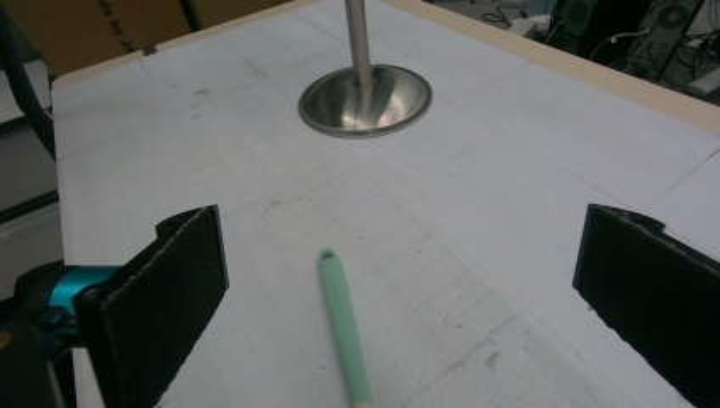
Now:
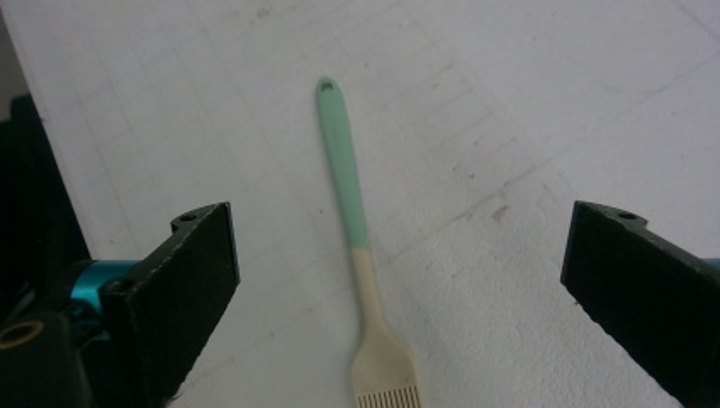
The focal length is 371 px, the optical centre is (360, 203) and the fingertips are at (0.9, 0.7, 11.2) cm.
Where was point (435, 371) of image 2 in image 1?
out of view
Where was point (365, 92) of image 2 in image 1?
[361, 259]
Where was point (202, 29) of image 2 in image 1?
[225, 215]
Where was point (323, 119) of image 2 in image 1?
[325, 283]
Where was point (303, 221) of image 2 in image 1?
[305, 379]
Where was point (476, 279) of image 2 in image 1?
out of view
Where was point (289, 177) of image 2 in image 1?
[293, 336]
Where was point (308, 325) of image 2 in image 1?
out of view
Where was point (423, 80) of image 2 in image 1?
[408, 248]
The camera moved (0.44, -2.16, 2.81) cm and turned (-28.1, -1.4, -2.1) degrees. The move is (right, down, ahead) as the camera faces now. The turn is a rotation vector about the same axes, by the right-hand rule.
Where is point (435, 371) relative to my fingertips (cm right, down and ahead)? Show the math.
In image 1: out of view, so can't triangulate
Estimated depth ~ 17.7 cm
Right of the camera = (x - centre x) * depth / focal length = (435 - 360) * 17.7 / 371 = 3.6 cm
Down from the camera = (y - centre y) * depth / focal length = (371 - 203) * 17.7 / 371 = 8.0 cm
From the fingertips = (right, down, depth) - fingertips = (3.6, 8.0, 17.7) - (0.9, 0.7, 11.2) = (2.7, 7.3, 6.5) cm
Between the fingers? no
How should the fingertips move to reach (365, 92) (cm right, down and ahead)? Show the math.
In image 1: (361, 259)
Lens distortion: small
Corrected for the turn = (361, 259) rotated by (28.1, 1.4, 2.1) degrees = (372, 72)
Disparity in y = 72 - 92 = -20 px
Pixels from centre = 72 - 203 = -131 px
Depth = (focal length * move down - pixels from centre * move ahead) / disparity = (371 * (-2.16) - (-131) * 2.81) / (-20) = (-801.36 - (-368.11)) / (-20) = -433.25 / (-20) = 21.7 cm
Right of the camera = (x - centre x) * depth / focal length = (365 - 360) * 21.7 / 371 = 0.3 cm
Down from the camera = (y - centre y) * depth / focal length = (92 - 203) * 21.7 / 371 = -6.5 cm
From the fingertips = (right, down, depth) - fingertips = (0.3, -6.5, 21.7) - (0.9, 0.7, 11.2) = (-0.6, -7.2, 10.5) cm
Between the fingers? no
